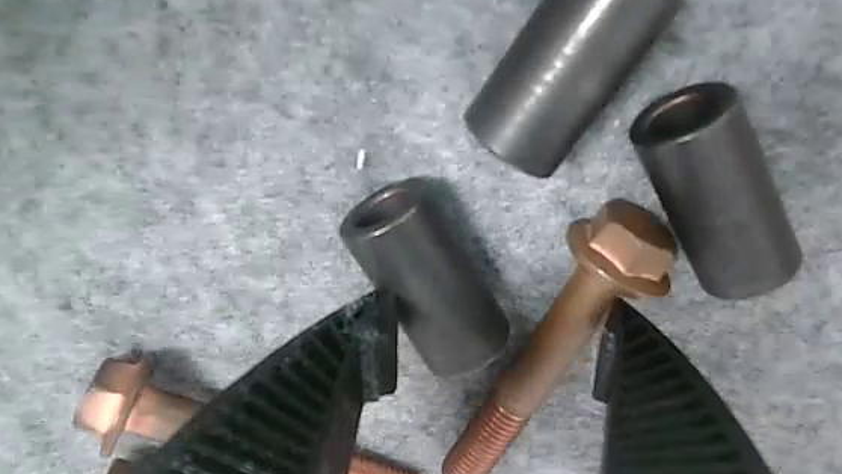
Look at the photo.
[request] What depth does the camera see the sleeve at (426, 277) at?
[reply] around 11.6 centimeters
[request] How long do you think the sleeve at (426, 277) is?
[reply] around 3.8 centimeters
